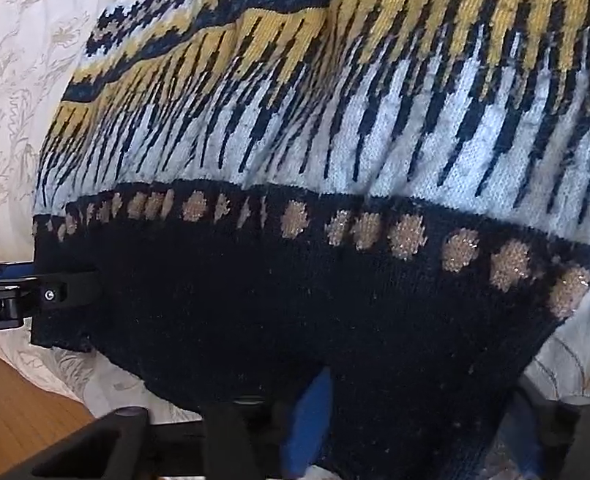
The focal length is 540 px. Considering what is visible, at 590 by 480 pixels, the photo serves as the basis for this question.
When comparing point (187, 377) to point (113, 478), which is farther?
point (187, 377)

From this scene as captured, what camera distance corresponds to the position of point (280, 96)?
200mm

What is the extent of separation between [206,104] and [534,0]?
0.141m

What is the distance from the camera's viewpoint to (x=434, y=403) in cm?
13.5

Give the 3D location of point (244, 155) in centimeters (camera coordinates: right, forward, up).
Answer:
(-1.9, 19.9, 3.1)

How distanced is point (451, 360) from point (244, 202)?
0.302 feet

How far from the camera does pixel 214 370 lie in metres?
0.190

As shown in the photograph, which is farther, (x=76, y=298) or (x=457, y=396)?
(x=76, y=298)

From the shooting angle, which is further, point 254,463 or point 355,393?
point 355,393

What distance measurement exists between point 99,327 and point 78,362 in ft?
0.161

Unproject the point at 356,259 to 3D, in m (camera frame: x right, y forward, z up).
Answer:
(0.018, 0.155, -0.005)

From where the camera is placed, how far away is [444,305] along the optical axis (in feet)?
0.448

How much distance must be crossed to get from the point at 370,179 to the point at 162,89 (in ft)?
0.473

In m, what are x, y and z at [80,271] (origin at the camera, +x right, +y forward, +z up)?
(-0.105, 0.253, -0.015)

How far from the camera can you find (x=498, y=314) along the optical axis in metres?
0.126

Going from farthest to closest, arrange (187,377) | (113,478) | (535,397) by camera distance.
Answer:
1. (187,377)
2. (535,397)
3. (113,478)

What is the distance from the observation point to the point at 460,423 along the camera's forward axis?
130 millimetres

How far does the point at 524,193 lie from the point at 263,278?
8.7 centimetres

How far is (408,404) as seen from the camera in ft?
0.460

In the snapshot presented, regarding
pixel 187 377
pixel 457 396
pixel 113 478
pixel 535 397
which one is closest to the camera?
pixel 113 478

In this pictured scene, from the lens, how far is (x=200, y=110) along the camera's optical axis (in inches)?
9.06

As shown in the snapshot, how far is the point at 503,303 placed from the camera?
12.6 centimetres
